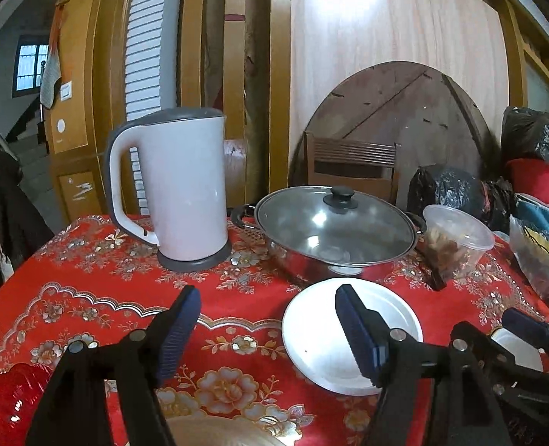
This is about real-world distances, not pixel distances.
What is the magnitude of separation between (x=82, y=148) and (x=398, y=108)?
135.6 centimetres

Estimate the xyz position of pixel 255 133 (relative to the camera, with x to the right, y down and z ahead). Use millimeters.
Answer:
(-78, -378, 928)

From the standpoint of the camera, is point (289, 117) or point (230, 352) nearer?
point (230, 352)

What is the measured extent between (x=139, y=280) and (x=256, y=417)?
0.26 meters

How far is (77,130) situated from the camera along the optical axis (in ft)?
2.18

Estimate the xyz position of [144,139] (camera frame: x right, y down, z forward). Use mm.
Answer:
(-163, -107, 248)

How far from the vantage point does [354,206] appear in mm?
333

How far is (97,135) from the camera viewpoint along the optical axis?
70.3cm

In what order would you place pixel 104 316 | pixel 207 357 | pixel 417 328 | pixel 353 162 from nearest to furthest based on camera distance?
pixel 417 328, pixel 207 357, pixel 104 316, pixel 353 162

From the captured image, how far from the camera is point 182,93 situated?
0.73m

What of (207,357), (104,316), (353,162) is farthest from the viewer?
(353,162)

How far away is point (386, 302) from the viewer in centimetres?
23.5

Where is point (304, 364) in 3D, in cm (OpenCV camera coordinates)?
(2.6, 11.5, 16.4)

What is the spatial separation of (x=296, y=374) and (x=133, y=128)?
342 mm

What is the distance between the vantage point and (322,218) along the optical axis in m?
0.42

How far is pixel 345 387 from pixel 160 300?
254 mm

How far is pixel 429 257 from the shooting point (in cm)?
35.0

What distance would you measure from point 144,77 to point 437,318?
1114 millimetres

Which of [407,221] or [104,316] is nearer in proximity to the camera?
[104,316]

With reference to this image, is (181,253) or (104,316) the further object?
(181,253)

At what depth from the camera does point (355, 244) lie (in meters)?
0.38

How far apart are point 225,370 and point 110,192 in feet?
0.87

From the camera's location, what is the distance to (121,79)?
2.184 feet
